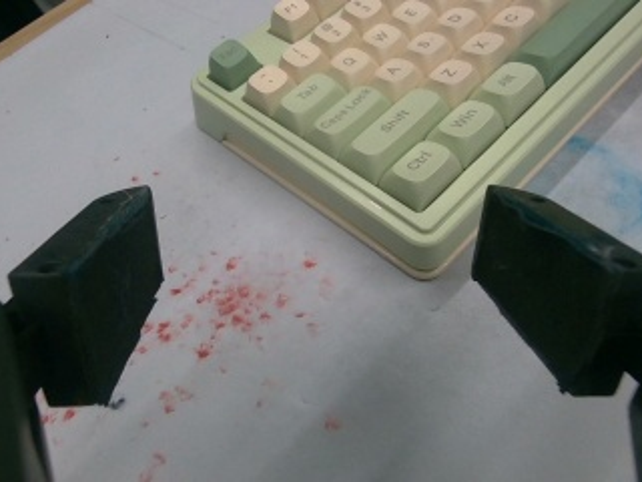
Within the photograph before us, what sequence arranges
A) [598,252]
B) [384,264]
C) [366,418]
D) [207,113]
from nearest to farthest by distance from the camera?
[598,252]
[366,418]
[384,264]
[207,113]

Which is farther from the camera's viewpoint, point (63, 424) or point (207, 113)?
point (207, 113)

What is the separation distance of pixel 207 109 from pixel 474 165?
4.76 inches

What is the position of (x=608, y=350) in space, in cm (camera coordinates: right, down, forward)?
(4.8, 1.8, 7.6)

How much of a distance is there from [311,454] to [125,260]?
8.1 cm

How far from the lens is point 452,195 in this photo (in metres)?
0.142

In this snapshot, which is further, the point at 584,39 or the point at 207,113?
the point at 207,113

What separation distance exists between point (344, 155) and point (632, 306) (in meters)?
0.102

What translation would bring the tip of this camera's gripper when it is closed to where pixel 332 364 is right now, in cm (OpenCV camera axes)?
(0.5, 4.5, 3.4)

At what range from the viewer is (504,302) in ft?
0.319

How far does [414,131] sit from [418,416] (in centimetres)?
9.2

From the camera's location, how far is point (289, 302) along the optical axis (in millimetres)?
158

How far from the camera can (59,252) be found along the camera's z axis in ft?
0.238

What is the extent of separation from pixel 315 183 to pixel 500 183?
6.3cm

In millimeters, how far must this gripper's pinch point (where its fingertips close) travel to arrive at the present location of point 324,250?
60

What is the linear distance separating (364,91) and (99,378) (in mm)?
135

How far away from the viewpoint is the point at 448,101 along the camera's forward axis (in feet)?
0.522

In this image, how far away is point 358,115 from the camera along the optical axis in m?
0.160

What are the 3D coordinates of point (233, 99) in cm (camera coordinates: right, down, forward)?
(-3.8, -6.1, 18.6)

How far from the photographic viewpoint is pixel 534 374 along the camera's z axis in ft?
0.421

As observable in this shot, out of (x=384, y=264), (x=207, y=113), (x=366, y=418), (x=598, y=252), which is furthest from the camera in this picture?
(x=207, y=113)

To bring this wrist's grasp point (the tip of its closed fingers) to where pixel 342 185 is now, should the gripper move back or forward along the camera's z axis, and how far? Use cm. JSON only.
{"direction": "forward", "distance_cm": 4.6}

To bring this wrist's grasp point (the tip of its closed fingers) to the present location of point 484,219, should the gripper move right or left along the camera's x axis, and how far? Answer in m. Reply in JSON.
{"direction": "right", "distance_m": 0.039}

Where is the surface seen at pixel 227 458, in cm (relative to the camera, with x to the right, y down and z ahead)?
(-2.9, 6.7, 13.1)

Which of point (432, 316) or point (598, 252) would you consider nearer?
point (598, 252)

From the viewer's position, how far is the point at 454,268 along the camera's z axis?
0.499ft

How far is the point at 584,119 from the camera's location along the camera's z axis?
0.560 ft
